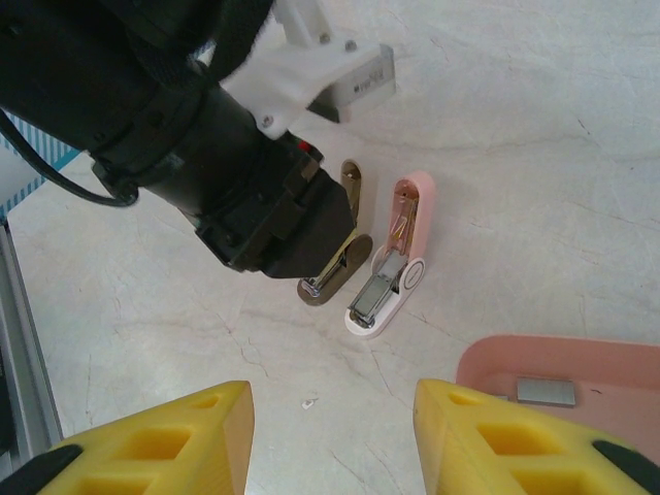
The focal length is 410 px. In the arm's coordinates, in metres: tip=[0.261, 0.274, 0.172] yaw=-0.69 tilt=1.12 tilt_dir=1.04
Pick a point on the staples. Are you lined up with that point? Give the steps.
Staples: at (547, 391)
Spot straight below the gripper: (426, 481)
Error right in the picture ≈ 0.070 m
Error up in the picture ≈ 0.038 m
Picture right, in the arm's axes = (cos(yaw), sin(yaw)) = (cos(-0.69), sin(-0.69)) = (0.771, -0.637)
Picture up, in the arm's axes = (-sin(yaw), cos(yaw)) = (0.637, 0.771)
Move = error right × picture right + error up × picture up = 0.070 × (0.771, -0.637) + 0.038 × (0.637, 0.771) = (0.078, -0.015) m
Target = tip + move = (0.261, 0.274) + (0.078, -0.015) = (0.339, 0.259) m
Length of the move = √(0.078² + (-0.015)²) = 0.079 m
Lined up (within 0.02 m)? 0.079 ≥ 0.02, so no
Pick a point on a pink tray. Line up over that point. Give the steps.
Pink tray: at (619, 356)
Spot straight below the gripper: (426, 481)
Error right in the picture ≈ 0.100 m
Error up in the picture ≈ 0.042 m
Picture right, in the arm's axes = (cos(yaw), sin(yaw)) = (cos(-0.69), sin(-0.69)) = (0.771, -0.637)
Picture up, in the arm's axes = (-sin(yaw), cos(yaw)) = (0.637, 0.771)
Move = error right × picture right + error up × picture up = 0.100 × (0.771, -0.637) + 0.042 × (0.637, 0.771) = (0.104, -0.031) m
Target = tip + move = (0.261, 0.274) + (0.104, -0.031) = (0.365, 0.243) m
Length of the move = √(0.104² + (-0.031)²) = 0.109 m
Already lined up (within 0.02 m)? 0.109 ≥ 0.02, so no
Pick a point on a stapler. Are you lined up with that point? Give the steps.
Stapler: at (391, 258)
Spot straight below the gripper: (426, 481)
Error right in the picture ≈ -0.001 m
Error up in the picture ≈ 0.130 m
Picture right, in the arm's axes = (cos(yaw), sin(yaw)) = (cos(-0.69), sin(-0.69)) = (0.771, -0.637)
Picture up, in the arm's axes = (-sin(yaw), cos(yaw)) = (0.637, 0.771)
Move = error right × picture right + error up × picture up = -0.001 × (0.771, -0.637) + 0.130 × (0.637, 0.771) = (0.082, 0.101) m
Target = tip + move = (0.261, 0.274) + (0.082, 0.101) = (0.343, 0.375) m
Length of the move = √(0.082² + 0.101²) = 0.130 m
Lined up (within 0.02 m)? 0.130 ≥ 0.02, so no
